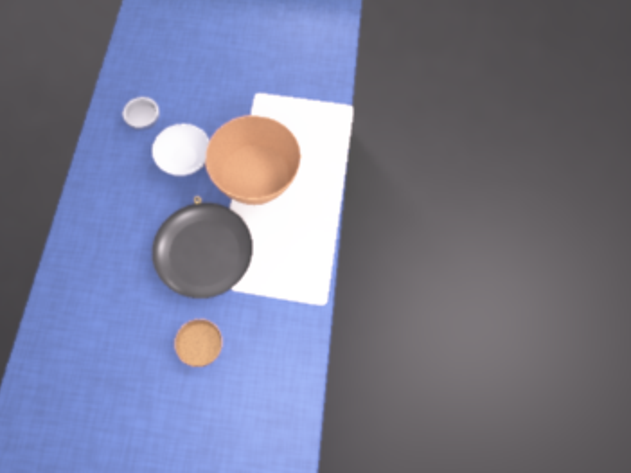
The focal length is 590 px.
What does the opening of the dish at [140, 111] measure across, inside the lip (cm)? 6.4
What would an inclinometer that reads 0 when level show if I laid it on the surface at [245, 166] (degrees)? 0
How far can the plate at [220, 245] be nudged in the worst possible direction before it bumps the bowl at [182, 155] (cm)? 6.5
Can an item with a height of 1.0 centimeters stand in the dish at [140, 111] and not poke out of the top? yep
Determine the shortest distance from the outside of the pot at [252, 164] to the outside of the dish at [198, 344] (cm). 22.6
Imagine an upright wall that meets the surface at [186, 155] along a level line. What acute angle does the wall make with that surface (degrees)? 88
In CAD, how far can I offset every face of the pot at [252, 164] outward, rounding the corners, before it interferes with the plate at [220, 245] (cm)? 1.8
